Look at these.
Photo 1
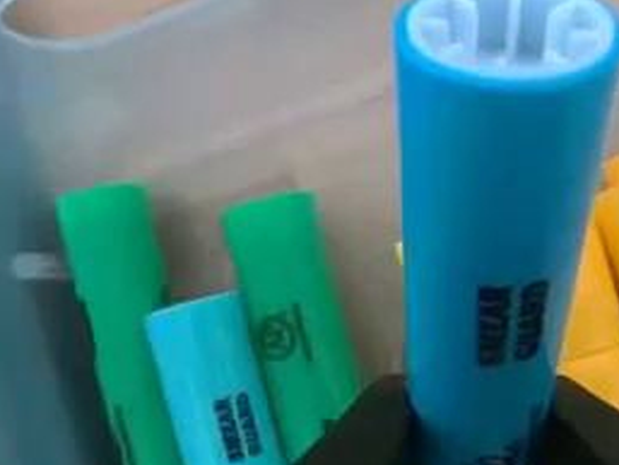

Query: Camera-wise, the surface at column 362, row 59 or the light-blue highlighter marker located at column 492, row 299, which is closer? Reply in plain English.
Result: Comparing how far the surface at column 362, row 59 and the light-blue highlighter marker located at column 492, row 299 are from the camera, the nearer is the light-blue highlighter marker located at column 492, row 299.
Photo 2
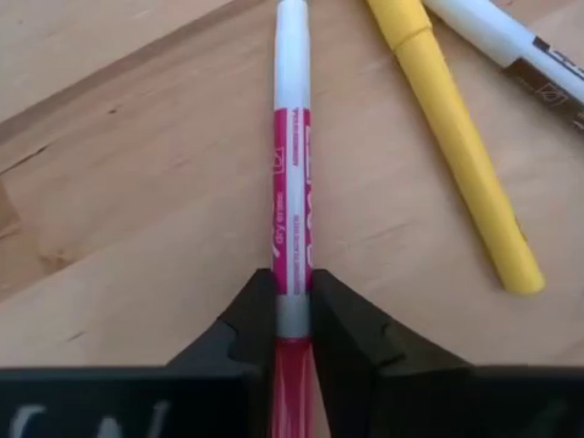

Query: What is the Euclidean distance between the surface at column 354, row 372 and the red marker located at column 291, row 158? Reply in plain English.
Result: Going straight from the surface at column 354, row 372 to the red marker located at column 291, row 158 covers 5.4 centimeters.
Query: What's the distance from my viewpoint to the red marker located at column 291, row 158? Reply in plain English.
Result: From where the picture was taken, the red marker located at column 291, row 158 is about 10.1 centimeters away.
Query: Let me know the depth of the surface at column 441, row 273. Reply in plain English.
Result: From the lens, the surface at column 441, row 273 is about 10.8 centimeters away.
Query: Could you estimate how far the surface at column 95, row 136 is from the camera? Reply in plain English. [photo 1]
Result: The depth at the surface at column 95, row 136 is 18.2 centimeters.
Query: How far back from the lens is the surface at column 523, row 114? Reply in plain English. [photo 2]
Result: The surface at column 523, row 114 is at a depth of 10.7 centimeters.
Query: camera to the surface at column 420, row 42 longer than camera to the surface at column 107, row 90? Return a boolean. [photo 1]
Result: False
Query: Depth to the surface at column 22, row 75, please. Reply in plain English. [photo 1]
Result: From where the picture was taken, the surface at column 22, row 75 is about 18.3 centimeters away.
